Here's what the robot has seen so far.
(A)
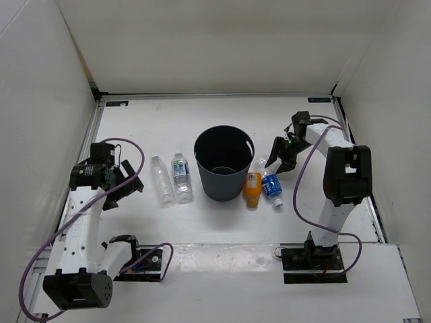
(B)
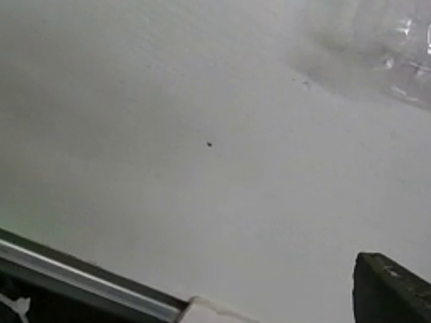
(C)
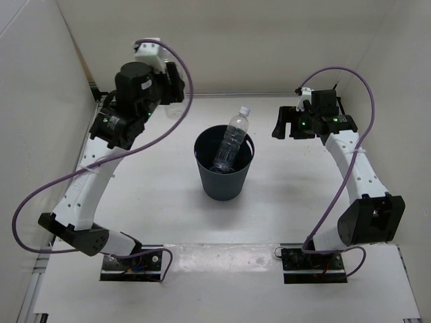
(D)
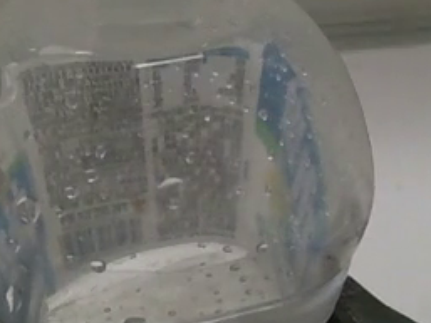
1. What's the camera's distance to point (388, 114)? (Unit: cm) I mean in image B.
31.7
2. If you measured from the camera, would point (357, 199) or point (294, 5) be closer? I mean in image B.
point (294, 5)
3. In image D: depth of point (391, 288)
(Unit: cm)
63.5
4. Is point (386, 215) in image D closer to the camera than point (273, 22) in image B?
no
